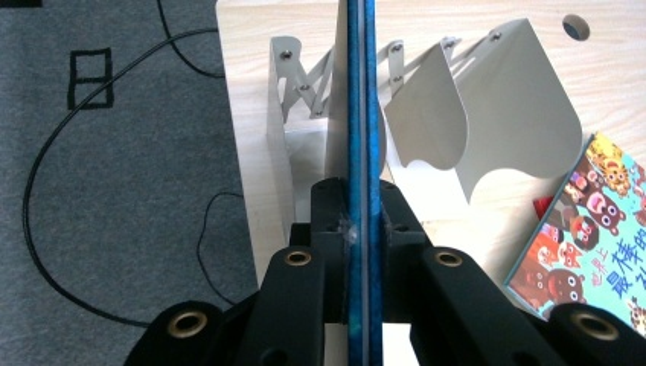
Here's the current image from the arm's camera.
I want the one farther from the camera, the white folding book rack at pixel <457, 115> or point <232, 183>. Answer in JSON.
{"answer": "point <232, 183>"}
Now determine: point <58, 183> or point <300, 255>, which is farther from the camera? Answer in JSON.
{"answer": "point <58, 183>"}
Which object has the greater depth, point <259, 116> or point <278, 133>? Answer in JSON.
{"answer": "point <259, 116>"}
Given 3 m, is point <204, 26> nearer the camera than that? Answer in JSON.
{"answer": true}
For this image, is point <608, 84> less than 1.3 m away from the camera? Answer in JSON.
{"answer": true}
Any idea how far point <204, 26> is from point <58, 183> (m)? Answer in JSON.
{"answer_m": 0.655}
